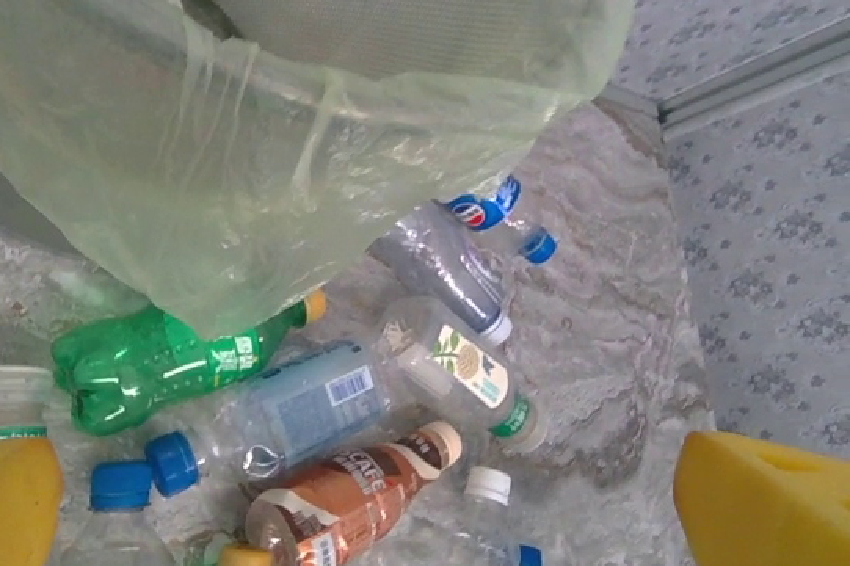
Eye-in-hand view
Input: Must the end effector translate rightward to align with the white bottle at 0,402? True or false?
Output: False
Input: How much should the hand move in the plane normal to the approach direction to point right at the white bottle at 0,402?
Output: 172 millimeters left, 123 millimeters down
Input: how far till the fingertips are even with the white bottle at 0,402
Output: 158 millimeters
